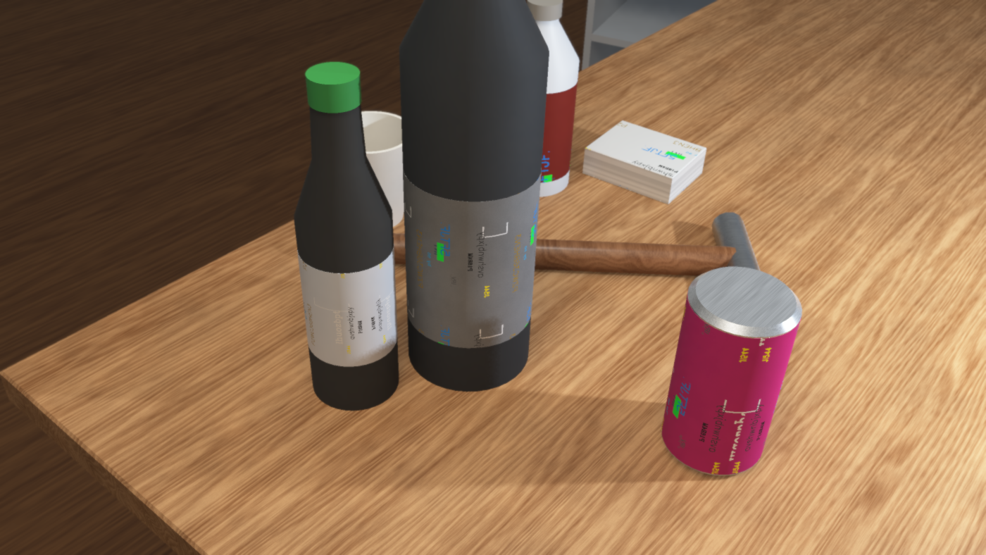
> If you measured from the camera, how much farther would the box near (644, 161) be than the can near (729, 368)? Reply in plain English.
About 323 mm further away.
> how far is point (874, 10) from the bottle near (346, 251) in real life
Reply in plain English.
About 1007 mm, straight-line.
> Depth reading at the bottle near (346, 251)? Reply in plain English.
Approximately 557 mm.
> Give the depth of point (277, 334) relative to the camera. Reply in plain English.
Close to 697 mm.
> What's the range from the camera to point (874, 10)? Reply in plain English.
1282 mm, roughly.
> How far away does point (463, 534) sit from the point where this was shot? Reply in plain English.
Approximately 555 mm.
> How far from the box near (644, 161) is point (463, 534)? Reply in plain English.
432 mm
